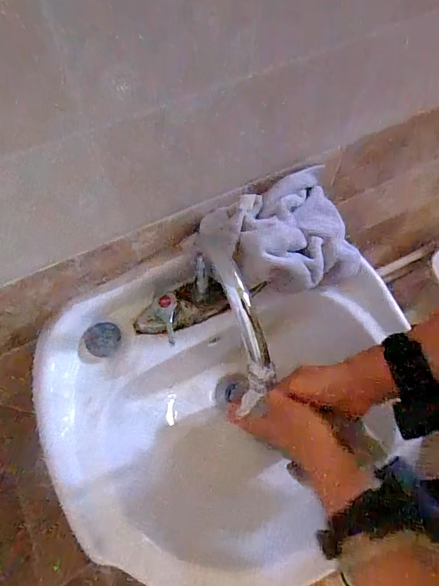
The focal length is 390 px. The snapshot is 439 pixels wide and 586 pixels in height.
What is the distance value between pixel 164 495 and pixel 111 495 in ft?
0.218

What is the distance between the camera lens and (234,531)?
1.613 ft

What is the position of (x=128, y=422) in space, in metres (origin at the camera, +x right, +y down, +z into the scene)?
(-0.122, 0.173, 0.540)

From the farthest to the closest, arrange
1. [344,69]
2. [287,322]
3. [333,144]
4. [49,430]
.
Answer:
[287,322], [333,144], [49,430], [344,69]

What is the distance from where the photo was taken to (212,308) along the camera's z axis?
1.714 ft

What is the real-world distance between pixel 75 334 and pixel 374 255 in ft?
3.340

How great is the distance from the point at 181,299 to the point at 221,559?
12.07 inches

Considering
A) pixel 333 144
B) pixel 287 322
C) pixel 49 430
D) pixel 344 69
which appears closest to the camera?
pixel 344 69

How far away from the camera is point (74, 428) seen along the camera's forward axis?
0.482 meters

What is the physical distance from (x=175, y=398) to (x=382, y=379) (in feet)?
0.989

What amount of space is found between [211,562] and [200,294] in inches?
12.14

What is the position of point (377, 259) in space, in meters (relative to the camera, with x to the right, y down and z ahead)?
(0.510, -0.111, 1.258)

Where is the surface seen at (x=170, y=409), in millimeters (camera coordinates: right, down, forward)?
(-70, 167, 578)

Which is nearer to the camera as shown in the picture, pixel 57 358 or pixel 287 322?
pixel 57 358

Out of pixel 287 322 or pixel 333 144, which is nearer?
pixel 333 144

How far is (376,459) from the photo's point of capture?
411mm

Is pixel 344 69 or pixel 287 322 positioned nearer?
pixel 344 69

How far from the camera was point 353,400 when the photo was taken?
1.412 feet

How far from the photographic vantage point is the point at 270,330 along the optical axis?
0.641 m

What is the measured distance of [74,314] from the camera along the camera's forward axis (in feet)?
1.626

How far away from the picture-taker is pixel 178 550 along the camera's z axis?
457 millimetres

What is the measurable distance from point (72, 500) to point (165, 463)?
12.4 centimetres

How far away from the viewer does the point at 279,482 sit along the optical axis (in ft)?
1.798
